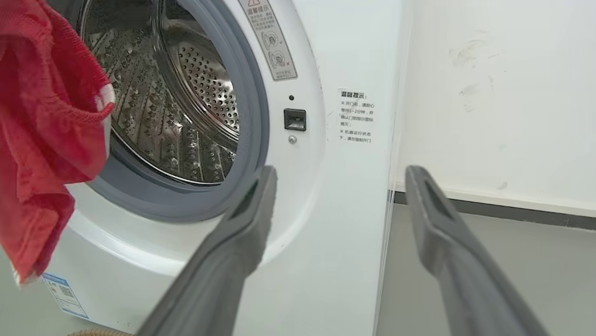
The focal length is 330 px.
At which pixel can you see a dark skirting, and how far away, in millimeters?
(512, 212), 862 millimeters

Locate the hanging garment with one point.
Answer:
(6,87)

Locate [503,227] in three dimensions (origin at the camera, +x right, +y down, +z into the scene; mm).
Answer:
(573, 167, 856)

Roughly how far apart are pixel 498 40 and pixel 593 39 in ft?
0.653

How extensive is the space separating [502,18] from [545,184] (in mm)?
451

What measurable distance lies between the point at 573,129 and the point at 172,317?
96.2cm

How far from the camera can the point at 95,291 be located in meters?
0.596

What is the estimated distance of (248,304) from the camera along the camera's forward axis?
47.0 centimetres

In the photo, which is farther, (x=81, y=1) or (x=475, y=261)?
(x=81, y=1)

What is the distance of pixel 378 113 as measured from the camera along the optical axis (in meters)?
0.277

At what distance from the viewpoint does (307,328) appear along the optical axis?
1.495 feet

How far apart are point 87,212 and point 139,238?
0.091 meters

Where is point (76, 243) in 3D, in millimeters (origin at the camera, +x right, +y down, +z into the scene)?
(-337, 115, 536)

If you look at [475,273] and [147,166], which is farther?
[147,166]

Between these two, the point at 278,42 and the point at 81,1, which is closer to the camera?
the point at 278,42

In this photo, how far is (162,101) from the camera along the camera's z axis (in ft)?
2.557

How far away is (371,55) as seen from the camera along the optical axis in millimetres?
257

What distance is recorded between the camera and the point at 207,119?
0.837 m

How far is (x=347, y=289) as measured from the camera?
1.294 feet
